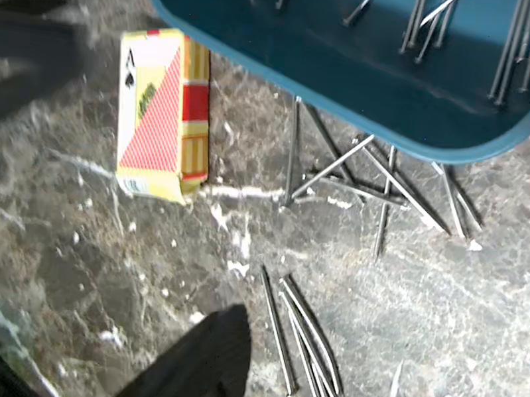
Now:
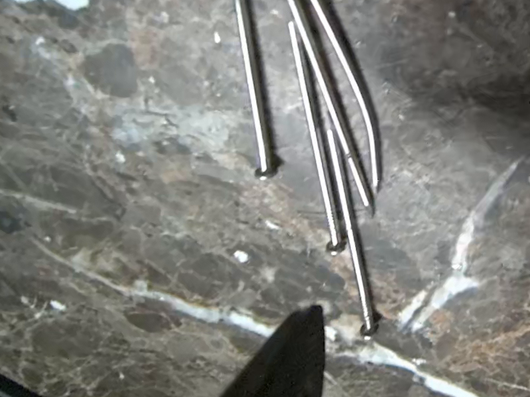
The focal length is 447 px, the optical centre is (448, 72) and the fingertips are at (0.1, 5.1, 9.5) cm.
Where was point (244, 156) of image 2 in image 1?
[283, 386]
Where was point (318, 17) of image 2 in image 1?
[298, 306]
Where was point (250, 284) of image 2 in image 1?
out of view
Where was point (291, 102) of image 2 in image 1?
[297, 352]
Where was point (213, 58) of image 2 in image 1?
[266, 335]
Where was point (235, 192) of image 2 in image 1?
out of view
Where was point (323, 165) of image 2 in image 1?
[314, 385]
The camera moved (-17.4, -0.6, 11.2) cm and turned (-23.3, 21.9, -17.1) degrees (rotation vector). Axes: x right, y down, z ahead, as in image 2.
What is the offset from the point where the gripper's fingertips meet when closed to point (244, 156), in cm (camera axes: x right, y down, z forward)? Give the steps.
Match in image 1: (283, 386)
Lens distortion: small
With the camera's turn undone = (283, 386) rotated by (23.3, -21.9, 17.1) degrees = (25, 123)
Disparity in x = 25 - 244 = -219 px
Pixels from centre = 25 - 448 = -423 px
Depth = (focal length × move right - pixels from centre × move ahead) / disparity = (447 × (-17.4) - (-423) × 11.2) / (-219) = (-7777.8 - (-4737.6)) / (-219) = -3040.2 / (-219) = 13.9 cm
Right of the camera ≈ -6.4 cm
Down from the camera ≈ 2.4 cm
Offset = (right, down, depth) - fingertips = (-6.4, 2.4, 13.9) - (0.1, 5.1, 9.5) = (-6.5, -2.7, 4.4) cm
If I closed now, would that point be between the fingertips? no
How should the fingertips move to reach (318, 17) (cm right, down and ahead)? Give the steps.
Match in image 1: (298, 306)
Lens distortion: small
With the camera's turn undone = (298, 306) rotated by (23.3, -21.9, 17.1) degrees = (51, 49)
Disparity in x = 51 - 318 = -267 px
Pixels from centre = 51 - 448 = -397 px
Depth = (focal length × move right - pixels from centre × move ahead) / disparity = (447 × (-17.4) - (-397) × 11.2) / (-267) = (-7777.8 - (-4446.4)) / (-267) = -3331.4 / (-267) = 12.5 cm
Right of the camera = (x - centre x) × depth / focal length = (318 - 448) × 12.5 / 447 = -3.6 cm
Down from the camera = (y - centre y) × depth / focal length = (17 - 72) × 12.5 / 447 = -1.5 cm
Offset = (right, down, depth) - fingertips = (-3.6, -1.5, 12.5) - (0.1, 5.1, 9.5) = (-3.7, -6.6, 3.0) cm
If I closed now, would that point be between the fingertips? no
